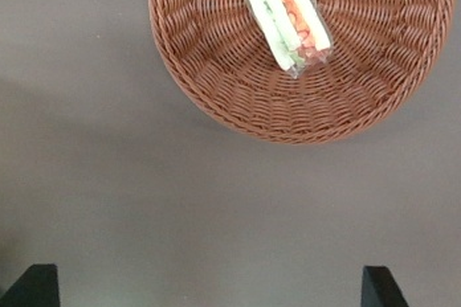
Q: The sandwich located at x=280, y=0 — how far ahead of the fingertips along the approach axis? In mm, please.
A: Approx. 315 mm.
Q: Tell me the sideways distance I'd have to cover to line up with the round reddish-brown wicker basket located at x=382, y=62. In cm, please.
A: It comes to 15.2 cm right.
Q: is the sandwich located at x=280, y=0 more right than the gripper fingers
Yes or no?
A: yes
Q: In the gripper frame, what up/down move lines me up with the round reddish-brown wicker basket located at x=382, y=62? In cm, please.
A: You'd move 3.7 cm up.
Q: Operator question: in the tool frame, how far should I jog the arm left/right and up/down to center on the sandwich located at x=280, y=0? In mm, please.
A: The gripper should go 38 mm right and 98 mm up.
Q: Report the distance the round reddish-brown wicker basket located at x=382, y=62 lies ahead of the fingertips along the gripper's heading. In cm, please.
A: 39.4 cm more.
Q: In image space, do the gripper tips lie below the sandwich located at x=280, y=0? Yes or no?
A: Yes.
